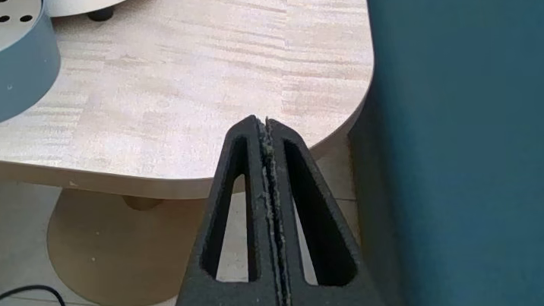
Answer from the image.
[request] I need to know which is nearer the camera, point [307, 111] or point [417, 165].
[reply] point [307, 111]
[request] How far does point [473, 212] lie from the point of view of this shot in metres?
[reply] about 0.695m
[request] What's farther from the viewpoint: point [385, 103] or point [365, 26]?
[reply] point [385, 103]
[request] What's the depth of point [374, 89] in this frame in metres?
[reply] about 0.884m
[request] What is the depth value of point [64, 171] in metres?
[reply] about 0.285m
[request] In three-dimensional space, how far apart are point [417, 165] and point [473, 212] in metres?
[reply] about 0.100m
